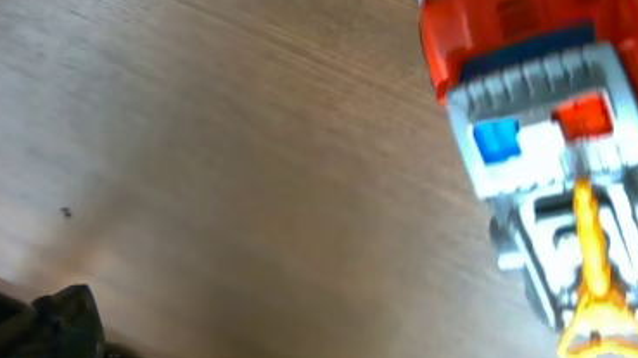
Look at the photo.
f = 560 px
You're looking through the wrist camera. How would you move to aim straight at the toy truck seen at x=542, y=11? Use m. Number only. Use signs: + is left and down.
-0.040, -0.037
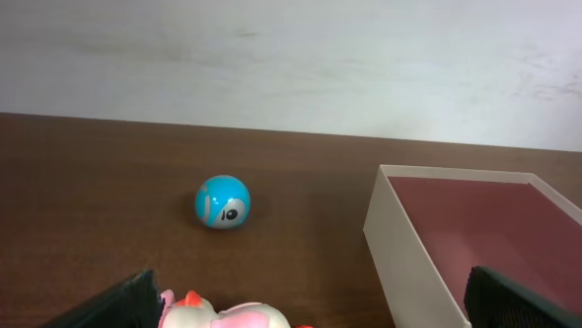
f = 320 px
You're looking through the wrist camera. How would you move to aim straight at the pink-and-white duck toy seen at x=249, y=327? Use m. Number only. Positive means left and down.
0.044, 0.112
